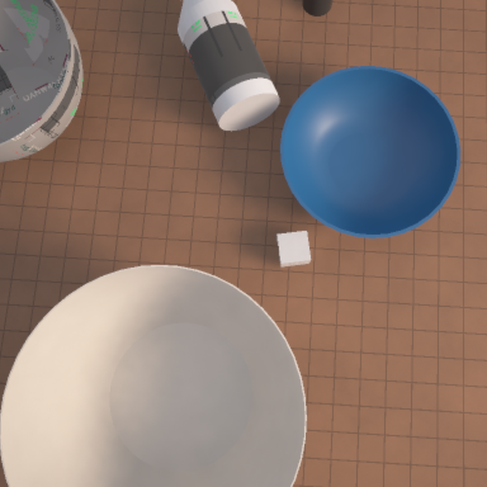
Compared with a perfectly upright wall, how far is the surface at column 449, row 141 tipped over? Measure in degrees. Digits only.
24

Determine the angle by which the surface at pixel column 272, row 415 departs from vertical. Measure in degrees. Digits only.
30

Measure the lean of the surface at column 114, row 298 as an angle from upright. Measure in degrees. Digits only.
21

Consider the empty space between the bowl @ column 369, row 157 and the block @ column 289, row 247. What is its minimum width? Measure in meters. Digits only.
0.015

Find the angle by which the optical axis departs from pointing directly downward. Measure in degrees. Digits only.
10

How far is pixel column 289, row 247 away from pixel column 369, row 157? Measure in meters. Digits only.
0.122

